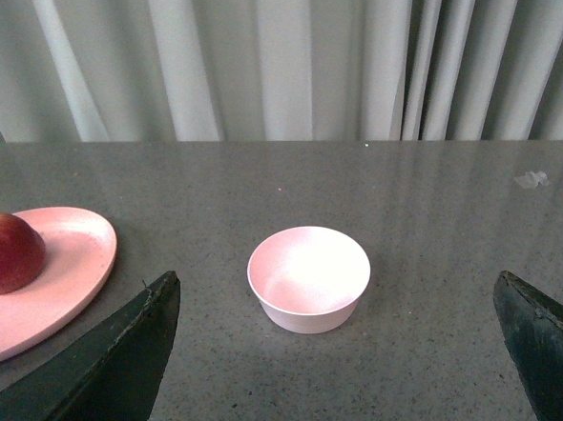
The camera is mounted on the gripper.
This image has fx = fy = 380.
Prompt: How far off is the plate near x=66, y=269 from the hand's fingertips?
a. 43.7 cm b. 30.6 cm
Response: a

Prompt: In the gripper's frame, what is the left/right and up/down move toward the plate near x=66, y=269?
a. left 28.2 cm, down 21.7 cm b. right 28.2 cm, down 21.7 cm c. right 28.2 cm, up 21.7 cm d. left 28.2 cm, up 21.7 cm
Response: a

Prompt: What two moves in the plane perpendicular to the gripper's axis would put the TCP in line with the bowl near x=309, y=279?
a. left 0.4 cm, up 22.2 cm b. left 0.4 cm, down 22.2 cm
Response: b

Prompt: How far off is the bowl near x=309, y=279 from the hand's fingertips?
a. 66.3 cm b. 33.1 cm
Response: b

